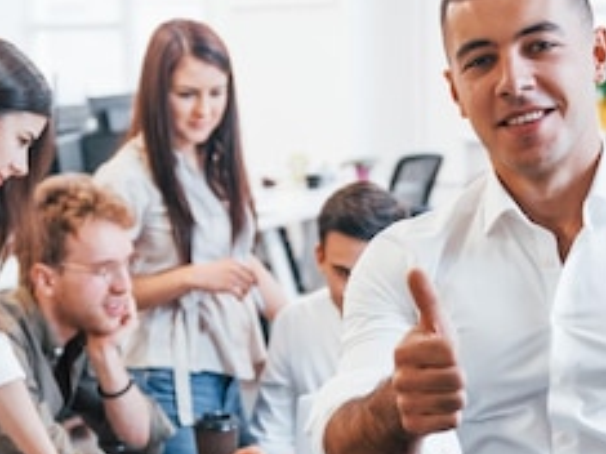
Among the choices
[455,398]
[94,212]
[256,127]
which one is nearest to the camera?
[455,398]

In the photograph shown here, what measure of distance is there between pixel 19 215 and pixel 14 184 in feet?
0.21

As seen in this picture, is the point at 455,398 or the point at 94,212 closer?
the point at 455,398

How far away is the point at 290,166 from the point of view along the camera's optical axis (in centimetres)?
913

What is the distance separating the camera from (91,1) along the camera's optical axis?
35.8ft

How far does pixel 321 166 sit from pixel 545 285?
755 centimetres

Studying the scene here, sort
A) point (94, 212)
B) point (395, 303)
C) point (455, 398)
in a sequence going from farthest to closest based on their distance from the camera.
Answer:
point (94, 212)
point (395, 303)
point (455, 398)

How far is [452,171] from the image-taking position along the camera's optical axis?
9.93 metres

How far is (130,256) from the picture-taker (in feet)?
12.0

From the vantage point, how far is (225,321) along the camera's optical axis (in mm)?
3818

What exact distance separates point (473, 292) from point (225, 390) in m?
2.11

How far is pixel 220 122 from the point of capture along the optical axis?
3.95 metres

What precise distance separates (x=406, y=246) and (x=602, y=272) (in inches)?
8.5

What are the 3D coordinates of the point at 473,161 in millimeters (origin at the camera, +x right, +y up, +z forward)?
(970, 373, 10008)

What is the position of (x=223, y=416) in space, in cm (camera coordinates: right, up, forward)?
(-15, -36, 330)

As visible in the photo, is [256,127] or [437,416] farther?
[256,127]

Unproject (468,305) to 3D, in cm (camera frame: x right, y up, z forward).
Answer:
(17, -8, 183)

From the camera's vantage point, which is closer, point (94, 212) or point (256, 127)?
point (94, 212)

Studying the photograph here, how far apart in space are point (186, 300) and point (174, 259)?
0.42ft

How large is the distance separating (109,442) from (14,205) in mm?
748

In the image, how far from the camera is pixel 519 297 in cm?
182

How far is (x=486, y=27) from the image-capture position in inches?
71.3

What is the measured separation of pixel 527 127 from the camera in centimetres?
179
